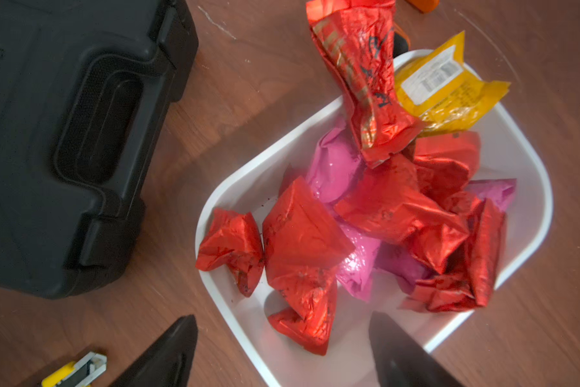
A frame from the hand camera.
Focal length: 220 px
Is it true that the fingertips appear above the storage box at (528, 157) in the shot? no
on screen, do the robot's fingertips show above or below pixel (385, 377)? above
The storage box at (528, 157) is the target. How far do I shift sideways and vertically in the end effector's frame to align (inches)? right 7.2, then up 1.6
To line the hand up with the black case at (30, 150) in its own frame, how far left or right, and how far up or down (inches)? left 6.6, then up 2.0
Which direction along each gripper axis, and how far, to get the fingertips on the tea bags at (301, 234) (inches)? right 0.4, then up 0.3, then forward 1.9
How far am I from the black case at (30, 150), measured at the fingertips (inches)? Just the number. 7.6
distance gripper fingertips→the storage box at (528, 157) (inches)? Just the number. 8.2
